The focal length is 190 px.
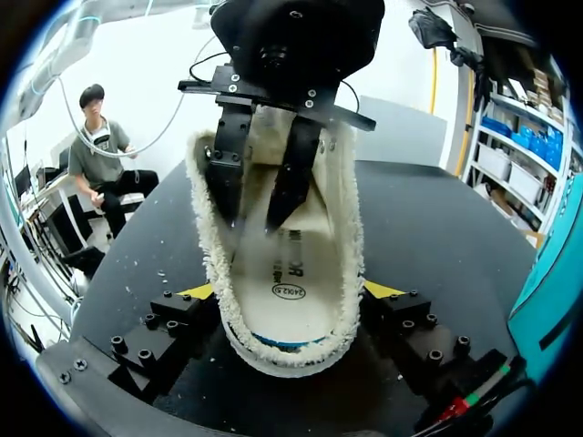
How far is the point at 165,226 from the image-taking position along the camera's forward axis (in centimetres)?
18.3

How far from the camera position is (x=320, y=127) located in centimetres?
11.9

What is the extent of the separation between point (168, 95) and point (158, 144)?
454 millimetres

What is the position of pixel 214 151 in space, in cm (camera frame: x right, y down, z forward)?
(-5.2, -4.3, 11.6)

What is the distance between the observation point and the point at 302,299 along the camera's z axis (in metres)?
0.095

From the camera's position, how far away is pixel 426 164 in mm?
414

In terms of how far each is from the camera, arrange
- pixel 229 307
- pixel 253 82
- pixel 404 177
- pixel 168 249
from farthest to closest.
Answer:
pixel 404 177, pixel 168 249, pixel 253 82, pixel 229 307

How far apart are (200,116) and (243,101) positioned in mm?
1561

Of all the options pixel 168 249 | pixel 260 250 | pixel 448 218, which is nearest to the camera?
pixel 260 250

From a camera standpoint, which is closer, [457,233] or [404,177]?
[457,233]

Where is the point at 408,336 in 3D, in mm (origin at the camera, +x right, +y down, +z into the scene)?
(44, 46, 52)

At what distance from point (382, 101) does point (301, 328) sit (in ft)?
1.352

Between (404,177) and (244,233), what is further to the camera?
(404,177)

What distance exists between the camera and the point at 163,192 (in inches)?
10.04

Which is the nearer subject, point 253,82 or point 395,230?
point 253,82

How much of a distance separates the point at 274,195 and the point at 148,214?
0.624 ft

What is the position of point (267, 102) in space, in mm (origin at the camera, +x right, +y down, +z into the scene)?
(-16, -72, 106)

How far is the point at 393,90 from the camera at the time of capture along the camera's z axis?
1.306m

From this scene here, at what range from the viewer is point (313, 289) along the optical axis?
10.2 centimetres

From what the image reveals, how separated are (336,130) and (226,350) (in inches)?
5.98

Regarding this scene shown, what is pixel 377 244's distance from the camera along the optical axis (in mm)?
167

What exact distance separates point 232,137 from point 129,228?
0.623 ft

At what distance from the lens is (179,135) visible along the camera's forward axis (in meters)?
1.334
